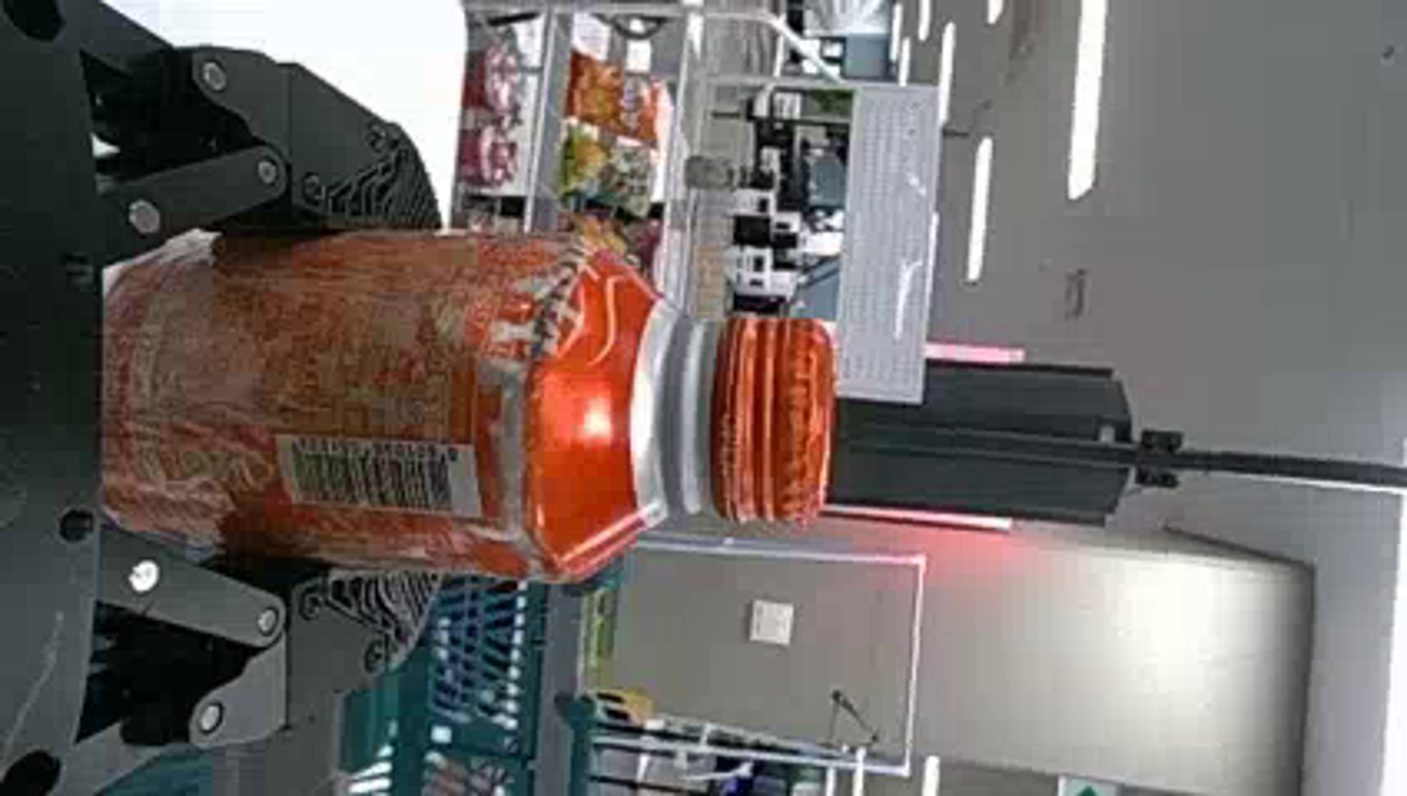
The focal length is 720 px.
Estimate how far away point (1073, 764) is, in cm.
213.0
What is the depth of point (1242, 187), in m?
2.64
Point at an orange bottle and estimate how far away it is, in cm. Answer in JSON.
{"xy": [356, 393], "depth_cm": 12.3}
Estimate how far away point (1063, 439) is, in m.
1.45
